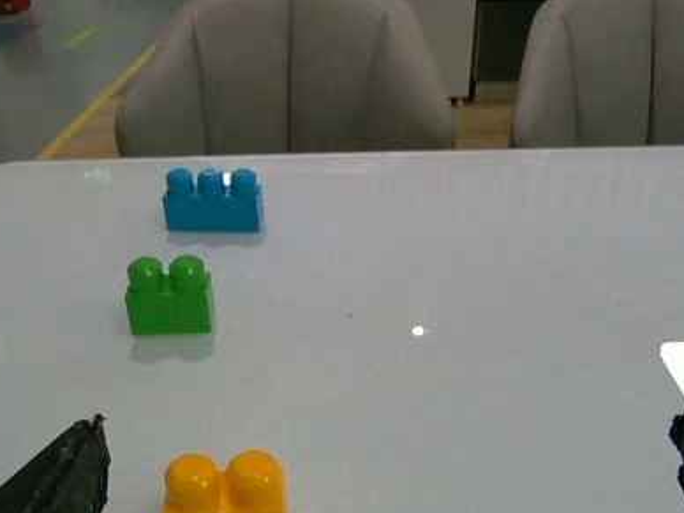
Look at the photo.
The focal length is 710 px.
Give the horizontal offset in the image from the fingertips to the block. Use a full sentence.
The side offset from the fingertips to the block works out to 5.3 cm to the left.
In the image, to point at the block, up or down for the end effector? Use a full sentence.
Going by the hand-eye camera, the hand must shift toward the block down.
